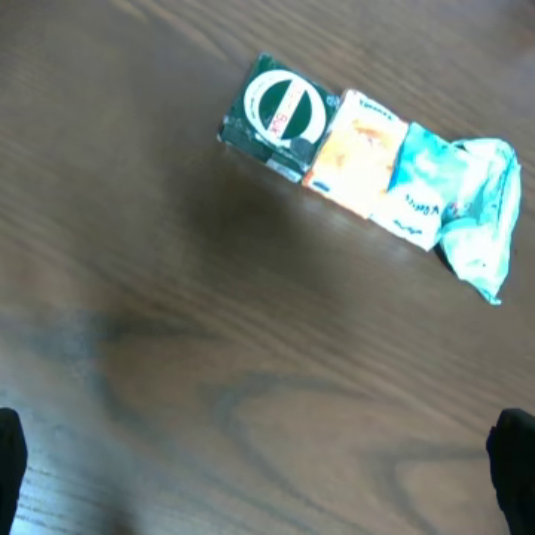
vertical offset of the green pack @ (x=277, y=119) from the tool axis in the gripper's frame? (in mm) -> up: 22 mm
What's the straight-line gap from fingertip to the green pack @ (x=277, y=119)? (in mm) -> 246 mm
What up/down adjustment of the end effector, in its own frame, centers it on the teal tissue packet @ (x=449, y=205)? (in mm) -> down: 32 mm
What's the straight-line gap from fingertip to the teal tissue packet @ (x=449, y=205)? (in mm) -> 272 mm
